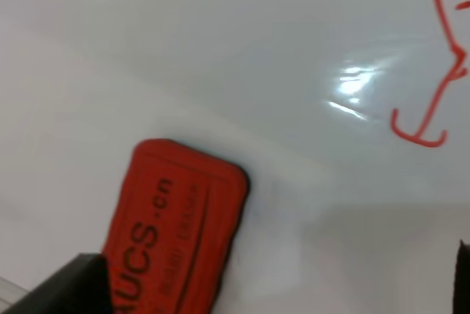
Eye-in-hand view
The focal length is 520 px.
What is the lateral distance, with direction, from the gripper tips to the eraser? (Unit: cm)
4.7 centimeters left.
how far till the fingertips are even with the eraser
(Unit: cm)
11.6 centimeters.
